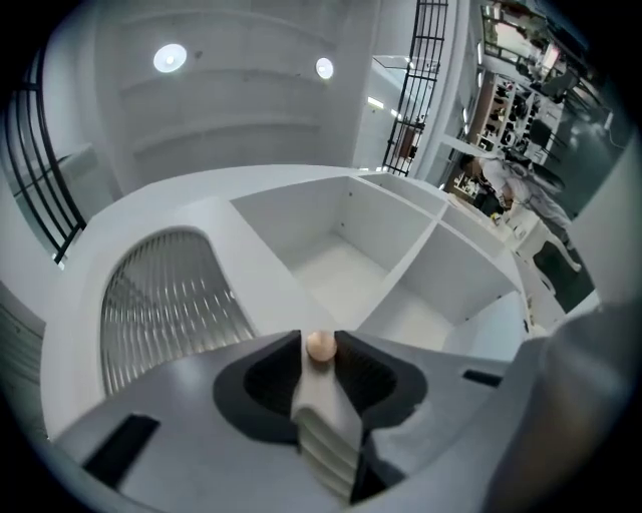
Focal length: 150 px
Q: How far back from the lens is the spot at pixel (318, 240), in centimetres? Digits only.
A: 58.3
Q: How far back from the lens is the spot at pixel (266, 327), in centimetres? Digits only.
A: 12.1
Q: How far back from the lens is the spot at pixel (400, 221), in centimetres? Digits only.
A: 41.5
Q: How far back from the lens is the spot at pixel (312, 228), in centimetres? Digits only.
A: 52.6
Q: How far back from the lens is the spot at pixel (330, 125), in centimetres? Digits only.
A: 399.0
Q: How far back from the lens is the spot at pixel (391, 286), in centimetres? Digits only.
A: 17.6
